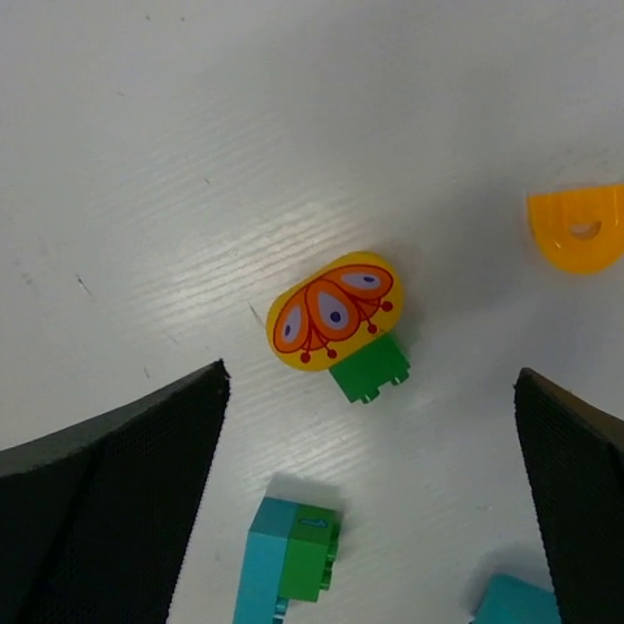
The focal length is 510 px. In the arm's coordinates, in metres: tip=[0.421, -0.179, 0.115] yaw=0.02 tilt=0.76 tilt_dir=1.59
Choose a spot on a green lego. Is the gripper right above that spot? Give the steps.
Green lego: pixel (377, 364)
Spot straight below the gripper: (376, 335)
Gap right in the image: about 0.001 m
Gap up in the image: about -0.013 m
Image right, in the arm's axes = (cos(yaw), sin(yaw)) = (cos(0.02), sin(0.02)) = (1.000, 0.020)
Image up, in the arm's axes = (-sin(yaw), cos(yaw)) = (-0.020, 1.000)
Move = gap right * image right + gap up * image up = 0.001 * (1.000, 0.020) + (-0.013) * (-0.020, 1.000) = (0.001, -0.013) m
Goal = tip + move = (0.421, -0.179) + (0.001, -0.013) = (0.422, -0.192) m
Distance to move = sqrt(0.001^2 + (-0.013)^2) = 0.013 m
Lined up (within 0.02 m)? 0.013 < 0.02, so yes
